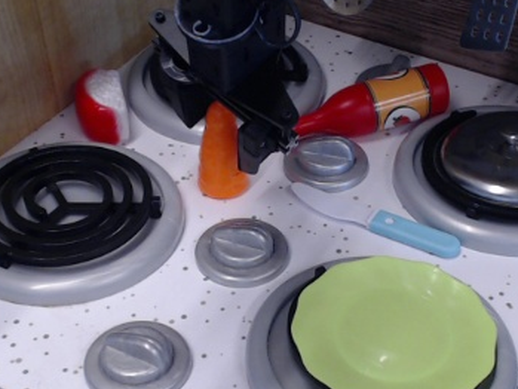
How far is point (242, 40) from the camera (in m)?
0.428
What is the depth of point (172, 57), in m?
0.490
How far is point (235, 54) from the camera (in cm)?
44.3
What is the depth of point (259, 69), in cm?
47.1
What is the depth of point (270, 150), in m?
0.521
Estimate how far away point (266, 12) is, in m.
0.440
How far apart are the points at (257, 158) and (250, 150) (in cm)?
0.6
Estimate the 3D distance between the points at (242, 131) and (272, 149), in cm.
4.7
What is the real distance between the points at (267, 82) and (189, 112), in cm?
8.1
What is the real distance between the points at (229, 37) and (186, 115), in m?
0.115
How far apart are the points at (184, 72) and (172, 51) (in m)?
0.014
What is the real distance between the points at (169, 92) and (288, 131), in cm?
8.4
